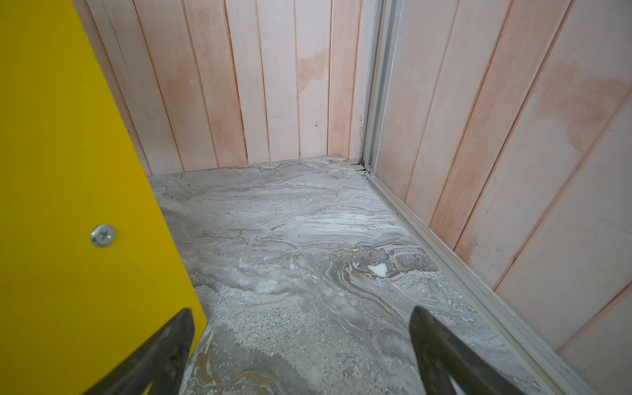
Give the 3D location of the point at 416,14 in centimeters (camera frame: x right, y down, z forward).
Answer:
(18.8, -27.9, 36.5)

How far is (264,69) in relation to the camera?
1.386ft

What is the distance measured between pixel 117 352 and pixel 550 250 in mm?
370

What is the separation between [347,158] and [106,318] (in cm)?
49.8

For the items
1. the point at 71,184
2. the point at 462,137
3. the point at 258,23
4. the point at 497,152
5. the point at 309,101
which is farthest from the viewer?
the point at 309,101

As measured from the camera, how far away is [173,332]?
8.0 centimetres

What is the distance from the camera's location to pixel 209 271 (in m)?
0.27

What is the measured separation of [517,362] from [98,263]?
31.5cm

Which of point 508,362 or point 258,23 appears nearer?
point 508,362

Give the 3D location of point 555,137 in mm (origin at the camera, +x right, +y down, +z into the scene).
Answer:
(242, -51, 212)

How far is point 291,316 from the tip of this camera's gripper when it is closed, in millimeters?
141

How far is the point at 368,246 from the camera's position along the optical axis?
0.970 feet

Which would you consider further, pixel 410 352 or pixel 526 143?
pixel 526 143

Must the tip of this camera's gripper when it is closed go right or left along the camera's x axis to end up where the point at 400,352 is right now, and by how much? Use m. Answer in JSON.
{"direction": "right", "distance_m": 0.085}

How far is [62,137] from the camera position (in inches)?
3.80

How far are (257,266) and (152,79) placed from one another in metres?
0.38

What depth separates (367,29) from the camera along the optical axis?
0.42m

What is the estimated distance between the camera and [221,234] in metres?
0.32

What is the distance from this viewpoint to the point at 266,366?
0.19 meters

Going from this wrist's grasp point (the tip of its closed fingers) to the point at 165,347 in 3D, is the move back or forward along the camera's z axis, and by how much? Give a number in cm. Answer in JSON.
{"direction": "back", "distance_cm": 2.0}

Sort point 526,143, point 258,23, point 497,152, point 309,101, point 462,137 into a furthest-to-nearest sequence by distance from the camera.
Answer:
point 309,101, point 258,23, point 462,137, point 497,152, point 526,143

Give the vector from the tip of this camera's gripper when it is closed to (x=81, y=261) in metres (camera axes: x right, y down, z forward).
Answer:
(-0.107, -0.021, 0.010)

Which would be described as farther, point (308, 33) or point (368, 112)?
point (368, 112)

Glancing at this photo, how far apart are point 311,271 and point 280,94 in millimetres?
336

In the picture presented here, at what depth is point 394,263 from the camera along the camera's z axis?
273mm

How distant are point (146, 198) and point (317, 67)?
40.1 centimetres

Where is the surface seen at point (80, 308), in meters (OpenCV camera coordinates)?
(-0.108, 0.051, 0.107)
